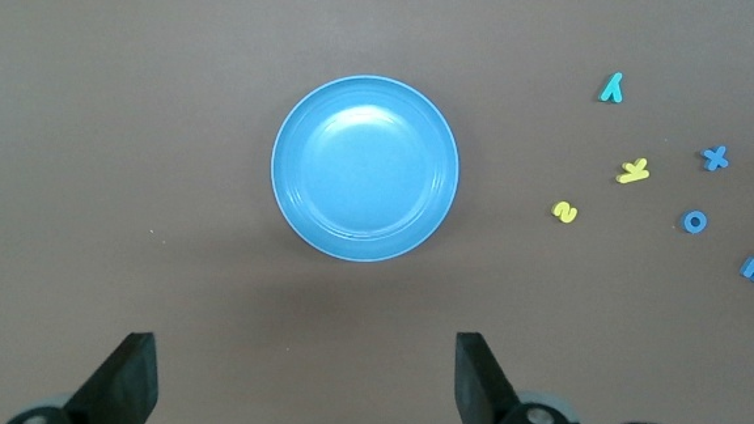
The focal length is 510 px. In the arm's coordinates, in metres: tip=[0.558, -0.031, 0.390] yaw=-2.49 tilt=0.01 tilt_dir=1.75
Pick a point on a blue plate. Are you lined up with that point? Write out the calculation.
Blue plate: pixel (365, 165)
Where the gripper would land: (331, 175)
Gap right in the image ≈ 0.036 m
Gap up in the image ≈ 0.010 m
Image right, in the arm's axes = (cos(yaw), sin(yaw)) = (cos(-2.49), sin(-2.49)) = (-0.795, -0.606)
Image up, in the arm's axes = (-sin(yaw), cos(yaw)) = (0.606, -0.795)
Move = gap right * image right + gap up * image up = 0.036 * (-0.795, -0.606) + 0.010 * (0.606, -0.795) = (-0.023, -0.030) m
Target = tip + move = (0.558, -0.031) + (-0.023, -0.030) = (0.535, -0.061) m
Length of the move = sqrt((-0.023)^2 + (-0.030)^2) = 0.038 m
Lined up (within 0.02 m)? 0.038 >= 0.02, so no
